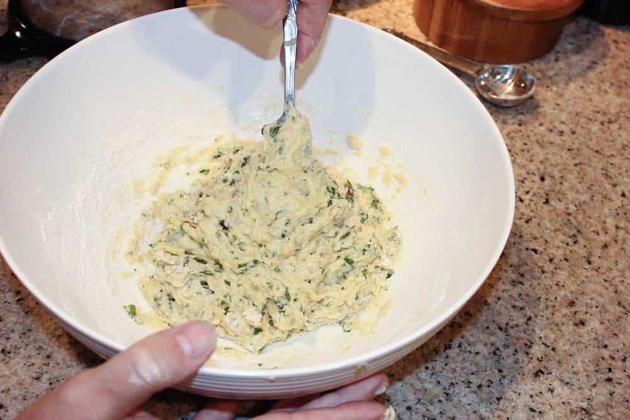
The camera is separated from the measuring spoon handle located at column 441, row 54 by 61 cm.
